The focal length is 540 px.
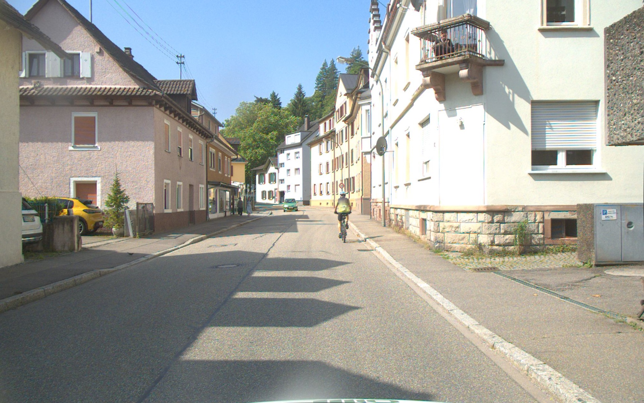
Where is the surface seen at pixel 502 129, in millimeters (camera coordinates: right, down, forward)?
(4514, -1675, 13941)

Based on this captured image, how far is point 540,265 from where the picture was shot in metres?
12.0

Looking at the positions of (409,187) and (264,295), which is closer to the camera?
(264,295)

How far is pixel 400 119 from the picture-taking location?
894 inches

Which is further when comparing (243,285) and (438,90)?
(438,90)

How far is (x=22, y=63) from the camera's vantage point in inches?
505

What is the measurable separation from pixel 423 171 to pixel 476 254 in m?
4.70

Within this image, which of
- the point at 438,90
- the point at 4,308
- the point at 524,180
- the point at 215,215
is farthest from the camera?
the point at 215,215

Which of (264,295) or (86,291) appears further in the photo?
(86,291)

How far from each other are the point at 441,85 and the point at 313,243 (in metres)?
7.03

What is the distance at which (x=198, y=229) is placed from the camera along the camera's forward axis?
27323mm

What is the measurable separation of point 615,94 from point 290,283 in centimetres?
603

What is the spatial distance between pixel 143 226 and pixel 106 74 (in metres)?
6.60

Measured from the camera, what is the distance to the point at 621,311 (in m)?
6.80

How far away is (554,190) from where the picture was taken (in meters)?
13.9

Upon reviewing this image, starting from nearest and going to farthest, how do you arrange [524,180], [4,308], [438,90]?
[4,308] < [524,180] < [438,90]

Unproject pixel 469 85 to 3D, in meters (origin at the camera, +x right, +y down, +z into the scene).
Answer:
(3.73, -2.82, 14.26)

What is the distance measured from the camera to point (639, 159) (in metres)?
13.9

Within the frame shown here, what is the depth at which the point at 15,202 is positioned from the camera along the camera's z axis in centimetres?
1245

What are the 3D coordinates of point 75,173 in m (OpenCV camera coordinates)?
(-10.73, -1.02, 23.14)

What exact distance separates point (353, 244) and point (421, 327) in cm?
1218

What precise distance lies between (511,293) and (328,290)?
291 cm

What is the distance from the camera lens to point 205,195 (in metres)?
35.1
